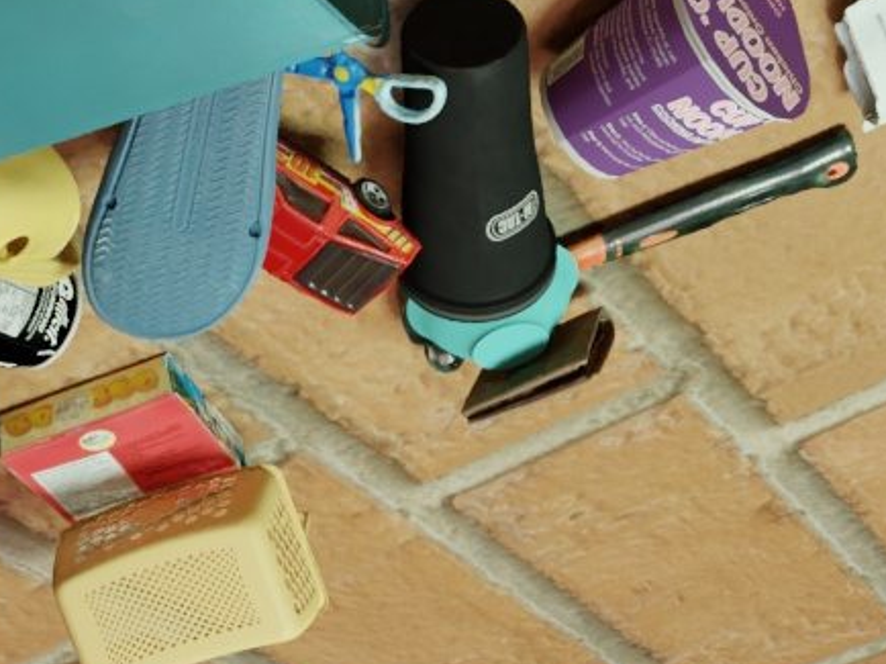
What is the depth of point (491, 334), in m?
1.257
